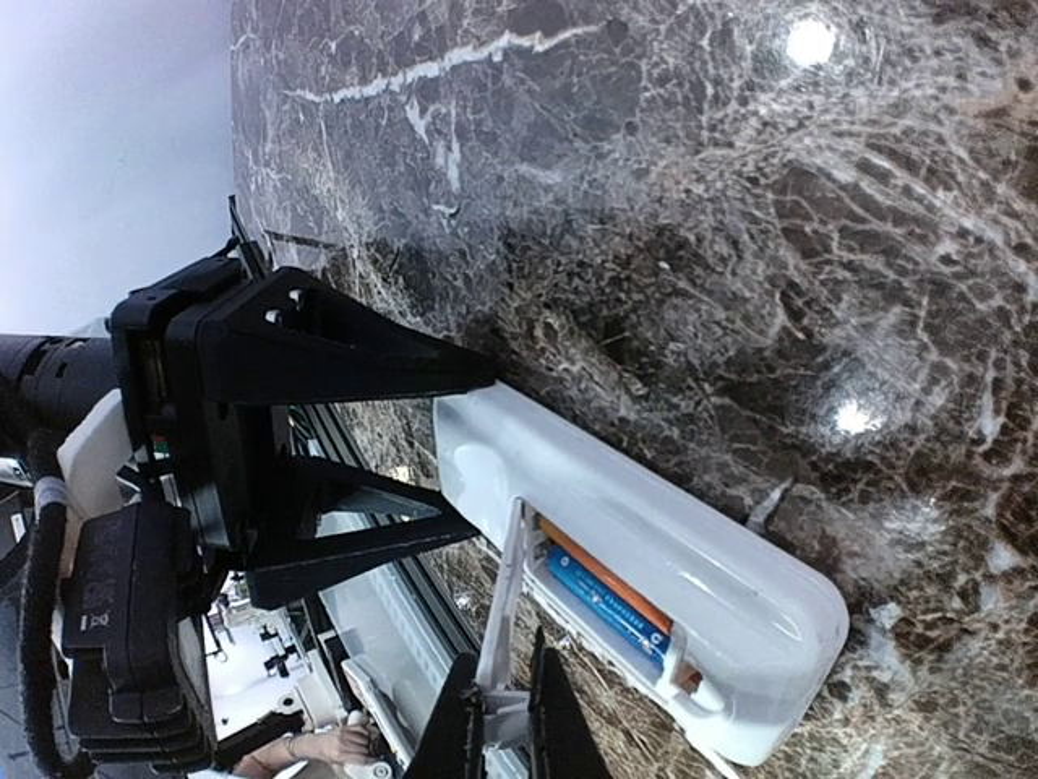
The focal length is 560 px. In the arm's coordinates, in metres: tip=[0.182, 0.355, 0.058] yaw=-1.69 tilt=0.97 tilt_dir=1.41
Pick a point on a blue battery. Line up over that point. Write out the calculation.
Blue battery: pixel (581, 583)
Where the gripper would land: (620, 606)
Error right in the image ≈ -0.013 m
Error up in the image ≈ -0.003 m
Image right, in the arm's axes = (cos(yaw), sin(yaw)) = (cos(-1.69), sin(-1.69)) = (-0.119, -0.993)
Image up, in the arm's axes = (-sin(yaw), cos(yaw)) = (0.993, -0.119)
Move = error right × image right + error up × image up = -0.013 × (-0.119, -0.993) + (-0.003) × (0.993, -0.119) = (-0.001, 0.013) m
New position = tip + move = (0.182, 0.355) + (-0.001, 0.013) = (0.181, 0.368) m
Length of the move = √((-0.001)² + 0.013²) = 0.013 m
Lined up before the move (within 0.02 m)? 0.013 < 0.02, so yes
